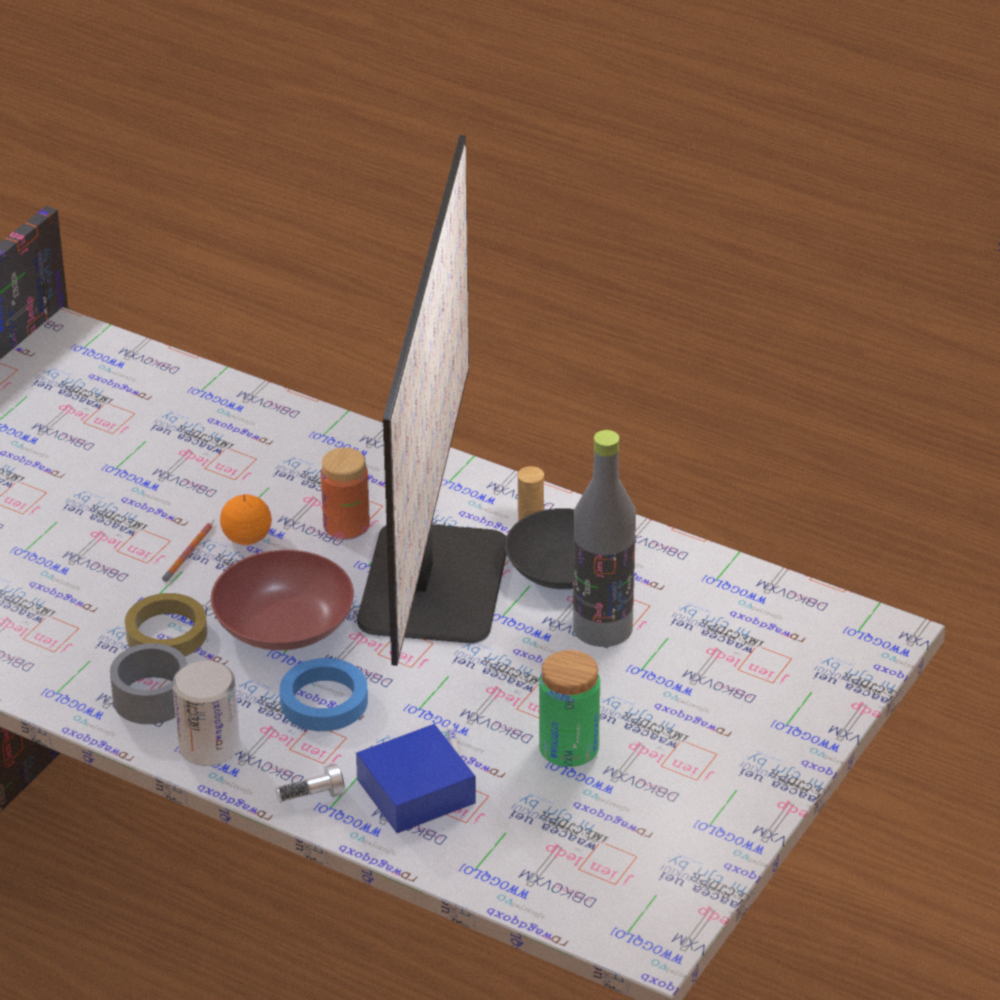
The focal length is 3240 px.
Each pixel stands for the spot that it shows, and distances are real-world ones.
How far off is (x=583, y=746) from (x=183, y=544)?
0.67 m

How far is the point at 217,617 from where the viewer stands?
13.193 ft

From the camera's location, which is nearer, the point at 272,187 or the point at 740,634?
the point at 740,634

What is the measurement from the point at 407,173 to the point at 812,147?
0.80m

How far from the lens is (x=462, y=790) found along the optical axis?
12.468ft

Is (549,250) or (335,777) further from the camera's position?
(549,250)

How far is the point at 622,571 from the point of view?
397.5 cm

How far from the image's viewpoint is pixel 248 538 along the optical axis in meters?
4.17

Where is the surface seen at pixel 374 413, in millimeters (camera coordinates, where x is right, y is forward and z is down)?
(-221, 5698, -152)

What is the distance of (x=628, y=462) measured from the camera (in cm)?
558.6

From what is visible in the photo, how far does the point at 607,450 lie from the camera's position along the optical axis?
3.88 m

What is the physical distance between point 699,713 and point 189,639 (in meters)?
0.64

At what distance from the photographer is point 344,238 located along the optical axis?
612.6 cm

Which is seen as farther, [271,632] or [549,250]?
[549,250]

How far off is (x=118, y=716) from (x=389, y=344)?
200.5 cm

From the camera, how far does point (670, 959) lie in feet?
11.91

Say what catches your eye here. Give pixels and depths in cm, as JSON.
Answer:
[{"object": "jar", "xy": [345, 493], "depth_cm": 415.5}]

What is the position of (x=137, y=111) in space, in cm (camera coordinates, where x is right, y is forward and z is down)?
(-72.6, 648.2, -77.8)
